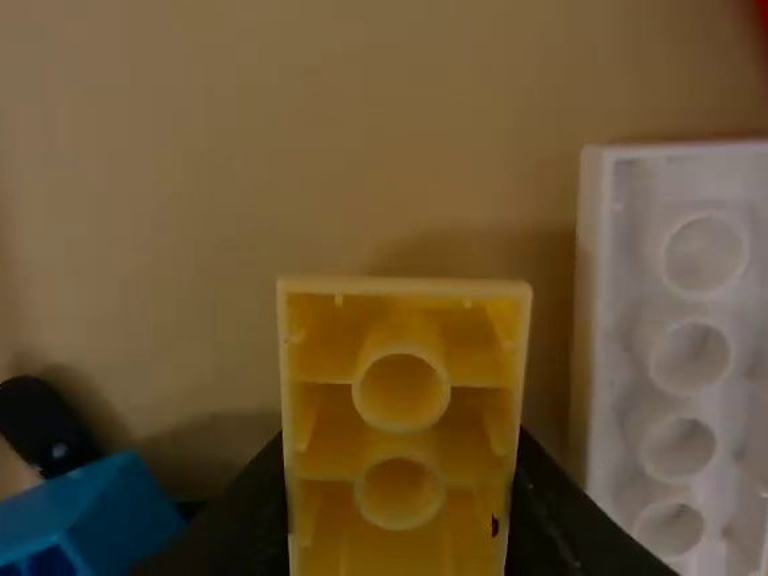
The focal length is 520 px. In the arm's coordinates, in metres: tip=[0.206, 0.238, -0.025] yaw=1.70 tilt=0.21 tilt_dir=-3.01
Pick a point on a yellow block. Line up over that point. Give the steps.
Yellow block: at (402, 434)
Going straight down, the gripper lands at: (399, 449)
Error right in the image ≈ 0.001 m
Error up in the image ≈ 0.015 m
Image right, in the arm's axes = (cos(yaw), sin(yaw)) = (cos(1.70), sin(1.70)) = (-0.129, 0.992)
Image up, in the arm's axes = (-sin(yaw), cos(yaw)) = (-0.992, -0.129)
Move = error right · image right + error up · image up = 0.001 · (-0.129, 0.992) + 0.015 · (-0.992, -0.129) = (-0.015, -0.001) m
Goal = tip + move = (0.206, 0.238) + (-0.015, -0.001) = (0.191, 0.237) m
Distance to move = √((-0.015)² + (-0.001)²) = 0.015 m
Lined up before moving (within 0.02 m)? 0.015 < 0.02, so yes
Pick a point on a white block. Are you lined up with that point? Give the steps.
White block: at (686, 368)
Going straight down, the gripper lands at: (399, 449)
Error right in the image ≈ 0.047 m
Error up in the image ≈ 0.019 m
Image right, in the arm's axes = (cos(yaw), sin(yaw)) = (cos(1.70), sin(1.70)) = (-0.129, 0.992)
Image up, in the arm's axes = (-sin(yaw), cos(yaw)) = (-0.992, -0.129)
Move = error right · image right + error up · image up = 0.047 · (-0.129, 0.992) + 0.019 · (-0.992, -0.129) = (-0.025, 0.044) m
Goal = tip + move = (0.206, 0.238) + (-0.025, 0.044) = (0.181, 0.282) m
Distance to move = √((-0.025)² + 0.044²) = 0.051 m
Lined up (within 0.02 m)? 0.051 ≥ 0.02, so no
